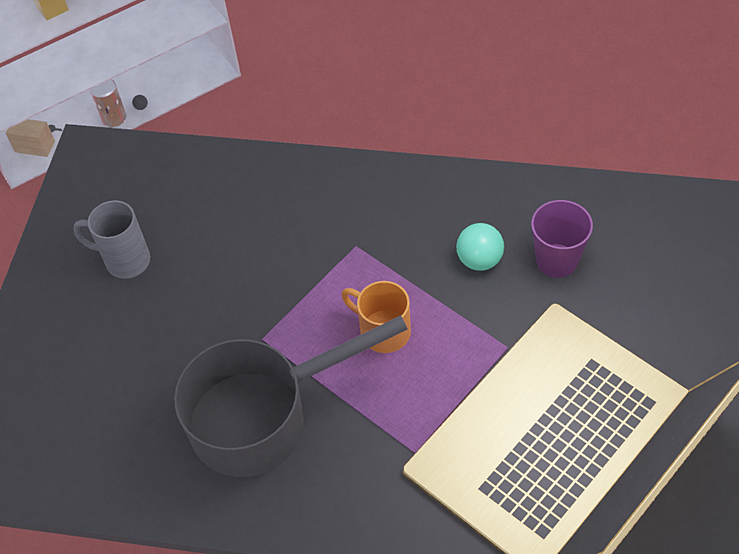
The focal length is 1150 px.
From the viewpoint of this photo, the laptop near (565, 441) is 1.59 m away.
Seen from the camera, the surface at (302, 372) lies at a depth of 1.58 m.
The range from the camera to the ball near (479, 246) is 1.71 m.
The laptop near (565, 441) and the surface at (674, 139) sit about 1.44 m from each other.
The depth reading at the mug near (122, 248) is 1.73 m.
